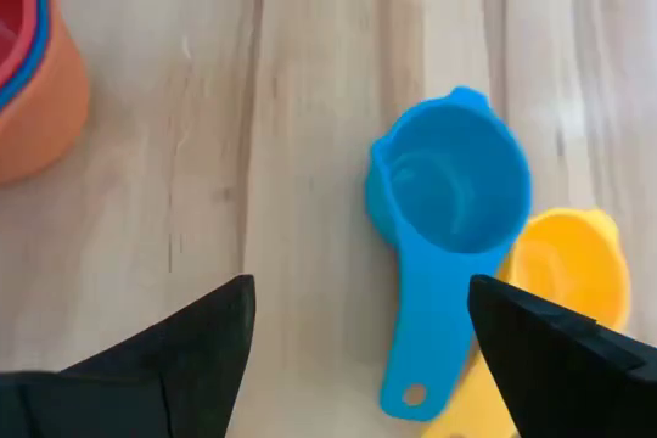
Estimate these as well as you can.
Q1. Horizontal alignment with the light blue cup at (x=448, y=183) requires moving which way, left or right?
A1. right

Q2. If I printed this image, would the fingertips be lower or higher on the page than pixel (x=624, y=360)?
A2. higher

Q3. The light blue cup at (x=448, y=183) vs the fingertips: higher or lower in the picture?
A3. higher

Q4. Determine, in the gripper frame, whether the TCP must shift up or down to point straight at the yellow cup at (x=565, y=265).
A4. down

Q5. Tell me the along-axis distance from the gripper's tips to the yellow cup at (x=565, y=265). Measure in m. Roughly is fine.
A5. 0.09 m

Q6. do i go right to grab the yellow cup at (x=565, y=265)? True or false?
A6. true

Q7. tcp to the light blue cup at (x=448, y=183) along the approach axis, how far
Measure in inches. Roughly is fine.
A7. 4 in

